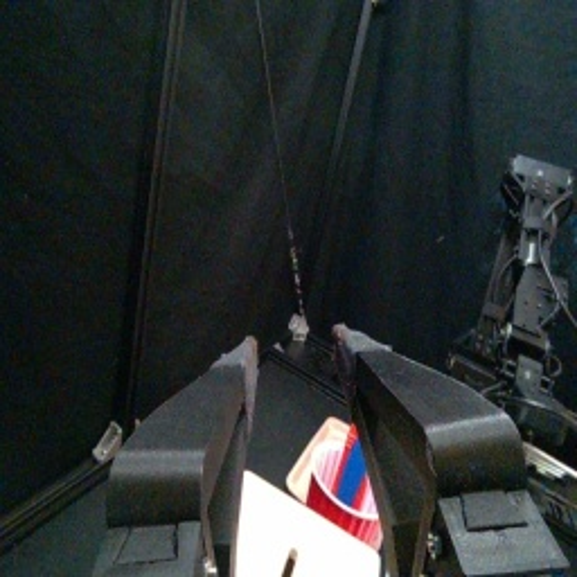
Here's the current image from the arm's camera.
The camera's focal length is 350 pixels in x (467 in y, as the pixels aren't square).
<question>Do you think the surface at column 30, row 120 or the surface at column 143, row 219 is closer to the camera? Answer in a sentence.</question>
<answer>Depth-wise, of the surface at column 30, row 120 and the surface at column 143, row 219, the nearer is the surface at column 30, row 120.</answer>
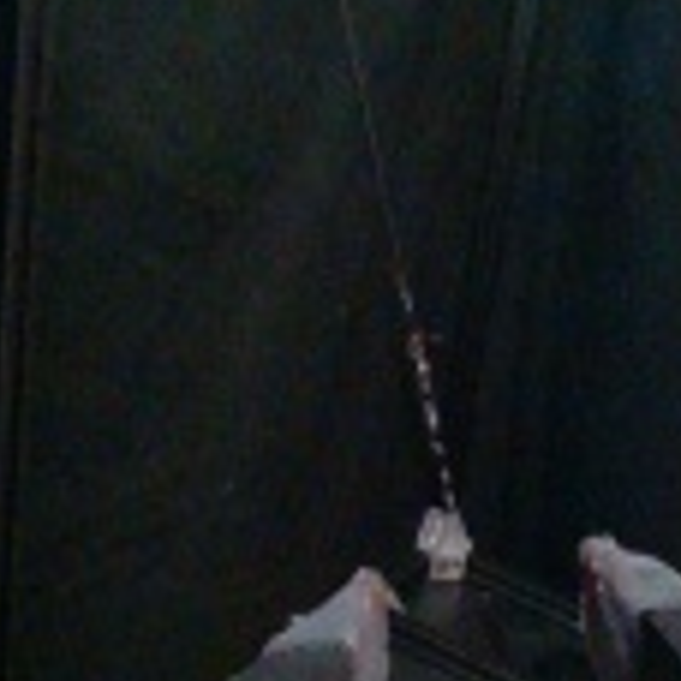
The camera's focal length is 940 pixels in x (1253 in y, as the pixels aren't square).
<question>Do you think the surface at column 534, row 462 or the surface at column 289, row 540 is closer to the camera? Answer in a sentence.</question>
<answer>Depth-wise, of the surface at column 534, row 462 and the surface at column 289, row 540, the nearer is the surface at column 289, row 540.</answer>
